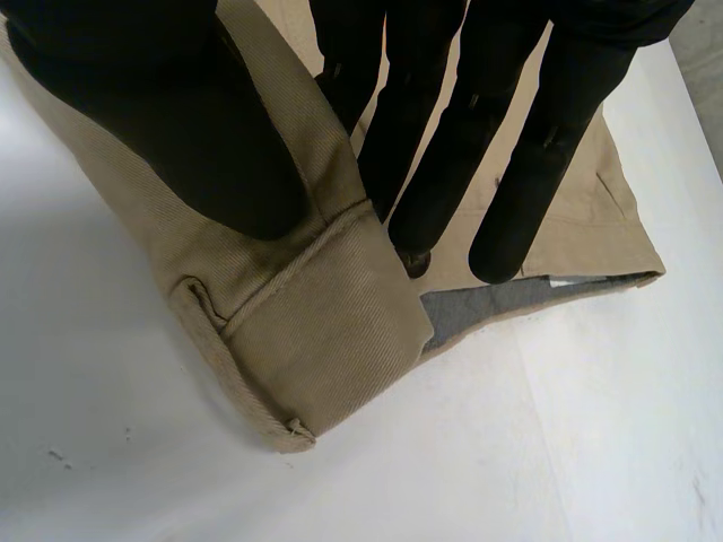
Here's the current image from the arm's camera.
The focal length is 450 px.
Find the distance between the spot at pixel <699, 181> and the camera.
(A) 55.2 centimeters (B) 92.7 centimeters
A
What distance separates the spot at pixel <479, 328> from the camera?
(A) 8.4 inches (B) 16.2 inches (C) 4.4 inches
A
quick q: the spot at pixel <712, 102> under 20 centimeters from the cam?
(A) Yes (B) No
B
